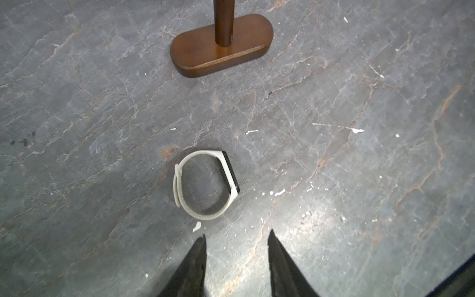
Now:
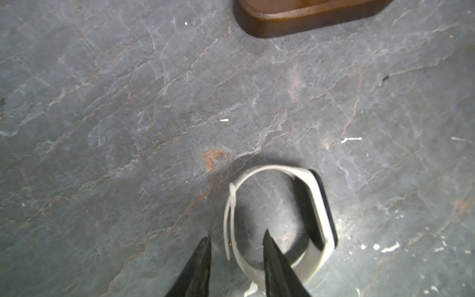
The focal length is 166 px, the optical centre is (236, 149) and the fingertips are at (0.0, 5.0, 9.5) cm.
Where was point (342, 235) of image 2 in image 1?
[250, 188]
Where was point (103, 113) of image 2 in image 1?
[97, 133]
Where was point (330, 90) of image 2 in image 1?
[237, 104]
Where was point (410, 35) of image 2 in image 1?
[283, 66]
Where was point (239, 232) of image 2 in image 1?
[187, 194]
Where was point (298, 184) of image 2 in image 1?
[218, 160]
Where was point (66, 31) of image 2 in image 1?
[71, 86]
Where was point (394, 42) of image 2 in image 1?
[274, 71]
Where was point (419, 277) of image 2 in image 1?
[298, 207]
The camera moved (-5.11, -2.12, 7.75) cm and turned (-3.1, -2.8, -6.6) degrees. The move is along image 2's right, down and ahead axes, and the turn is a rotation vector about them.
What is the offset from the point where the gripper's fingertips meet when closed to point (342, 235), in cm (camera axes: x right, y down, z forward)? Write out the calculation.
Match in image 1: (250, 188)
Lens distortion: small
With the camera's turn undone = (250, 188) rotated by (3.1, 2.8, 6.6) degrees = (254, 181)
Disparity in x = 254 - 342 = -88 px
Pixels from centre = 254 - 236 = 18 px
Depth = (focal length · move right - pixels from centre · move ahead) / disparity = (166 · (-5.11) - 18 · 7.75) / (-88) = (-848.26 - 139.5) / (-88) = -987.76 / (-88) = 11.2 cm
Right of the camera ≈ 7.2 cm
Down from the camera ≈ 5.4 cm
Offset = (right, down, depth) - fingertips = (7.2, 5.4, 11.2) - (0.0, 5.0, 9.5) = (7.2, 0.4, 1.7) cm
Would the fingertips close on that exact spot? no
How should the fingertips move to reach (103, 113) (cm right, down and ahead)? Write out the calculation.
Match in image 1: (97, 133)
Lens distortion: small
With the camera's turn undone = (97, 133) rotated by (3.1, 2.8, 6.6) degrees = (112, 110)
Disparity in x = 112 - 103 = 9 px, too small to triangulate
Depth ≈ 11.1 cm
Right of the camera = (x - centre x) · depth / focal length = (103 - 236) · 11.1 / 166 = -8.9 cm
Down from the camera = (y - centre y) · depth / focal length = (113 - 149) · 11.1 / 166 = -2.4 cm
Offset = (right, down, depth) - fingertips = (-8.9, -2.4, 11.1) - (0.0, 5.0, 9.5) = (-8.9, -7.4, 1.6) cm
Would the fingertips close on that exact spot? no
